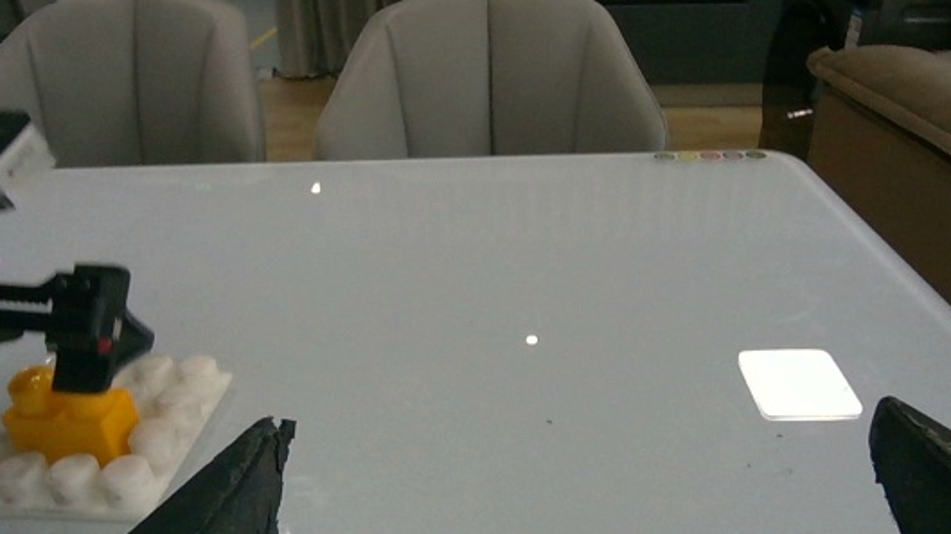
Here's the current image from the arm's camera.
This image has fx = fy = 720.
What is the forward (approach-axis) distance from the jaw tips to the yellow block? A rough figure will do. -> 9 inches forward.
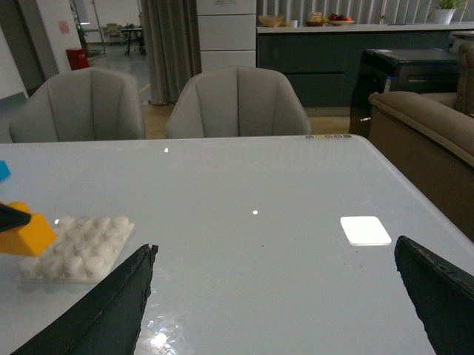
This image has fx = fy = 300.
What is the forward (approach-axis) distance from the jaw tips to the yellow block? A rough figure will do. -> 6 inches forward.
